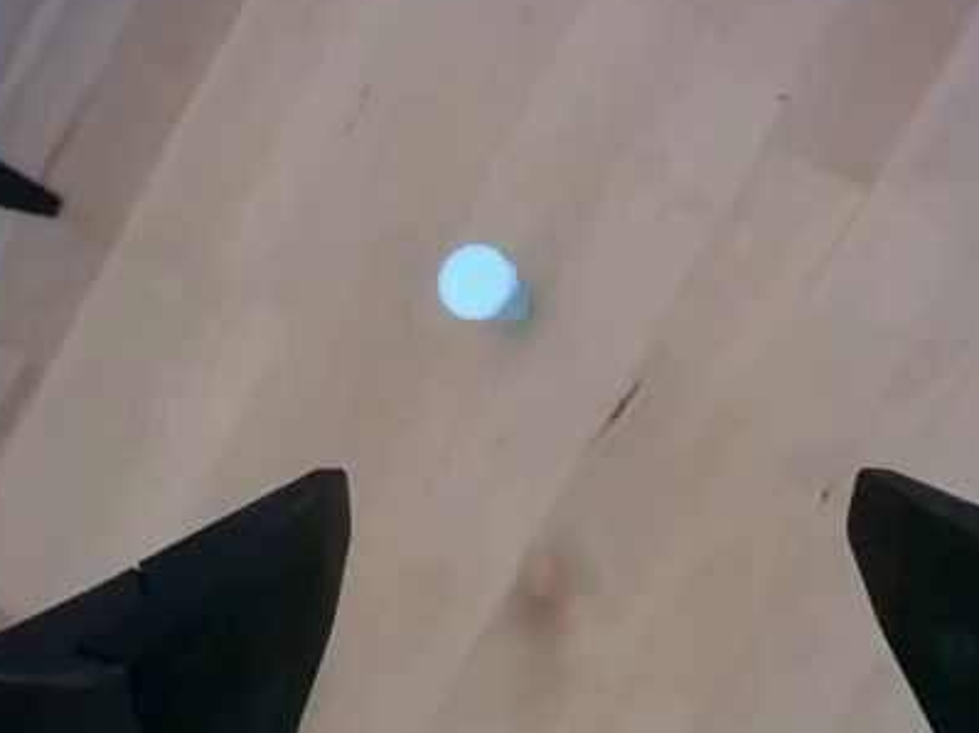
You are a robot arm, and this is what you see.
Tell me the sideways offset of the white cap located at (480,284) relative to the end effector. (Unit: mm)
left 26
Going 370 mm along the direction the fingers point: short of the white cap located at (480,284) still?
No
